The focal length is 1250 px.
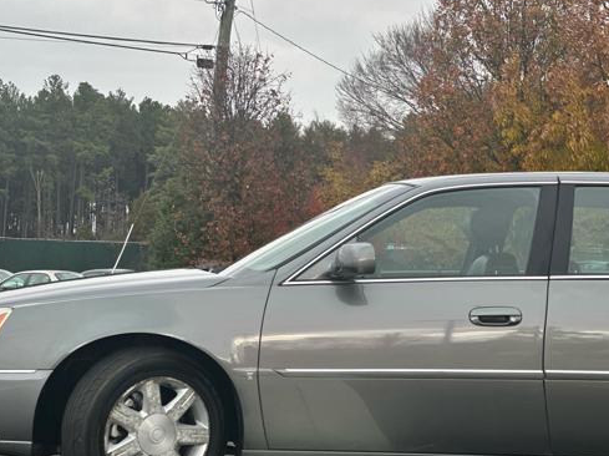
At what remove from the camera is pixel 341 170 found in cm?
6269

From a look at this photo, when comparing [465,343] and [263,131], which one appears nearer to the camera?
[465,343]

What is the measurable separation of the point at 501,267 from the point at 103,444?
1946mm

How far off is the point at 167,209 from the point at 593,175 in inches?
1417

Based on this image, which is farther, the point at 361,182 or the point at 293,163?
the point at 361,182

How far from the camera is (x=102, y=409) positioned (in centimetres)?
543

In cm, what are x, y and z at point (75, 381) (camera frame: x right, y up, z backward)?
(-105, -71, -573)

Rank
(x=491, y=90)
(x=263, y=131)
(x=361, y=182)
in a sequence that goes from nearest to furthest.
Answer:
(x=491, y=90)
(x=263, y=131)
(x=361, y=182)

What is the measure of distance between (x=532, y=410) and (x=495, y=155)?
21.6m

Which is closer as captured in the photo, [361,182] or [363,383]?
[363,383]

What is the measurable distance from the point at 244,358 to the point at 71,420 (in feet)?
2.63

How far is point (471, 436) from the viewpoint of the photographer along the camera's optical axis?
552cm

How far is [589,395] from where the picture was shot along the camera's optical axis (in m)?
5.49

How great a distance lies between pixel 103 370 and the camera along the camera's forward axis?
5.50m

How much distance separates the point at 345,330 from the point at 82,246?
4860cm

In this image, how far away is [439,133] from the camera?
28.2 metres

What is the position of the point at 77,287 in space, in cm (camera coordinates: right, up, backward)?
(-106, -28, -583)

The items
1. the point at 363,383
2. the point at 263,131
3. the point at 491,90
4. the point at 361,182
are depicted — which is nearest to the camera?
the point at 363,383

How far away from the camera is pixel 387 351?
5.49 m

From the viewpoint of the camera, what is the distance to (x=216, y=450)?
18.3 ft

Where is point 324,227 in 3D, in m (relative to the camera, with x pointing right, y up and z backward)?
(0.09, 0.00, -5.97)

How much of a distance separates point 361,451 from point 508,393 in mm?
693

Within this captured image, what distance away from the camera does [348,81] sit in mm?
56288
